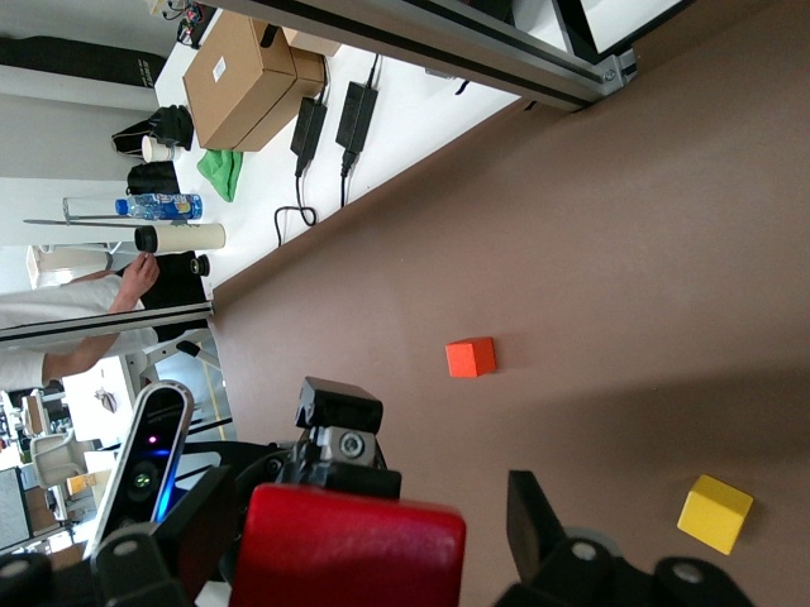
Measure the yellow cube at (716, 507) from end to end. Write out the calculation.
Real span ≈ 6.7 cm
Edges: (700, 541), (728, 485)
Span in pixels = sqrt((728 - 700)^2 + (541 - 485)^2) = 63 px
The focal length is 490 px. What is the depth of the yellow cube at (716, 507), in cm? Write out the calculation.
Distance from the camera = focal length * real span / span in pixels = 490 * 6.7 / 63 = 52.1 cm
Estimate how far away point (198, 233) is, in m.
1.26
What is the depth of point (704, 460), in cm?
54.0
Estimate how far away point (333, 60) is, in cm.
88.6
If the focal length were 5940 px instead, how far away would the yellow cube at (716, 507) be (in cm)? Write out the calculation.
Distance from the camera = focal length * real span / span in pixels = 5940 * 6.7 / 63 = 631.7 cm
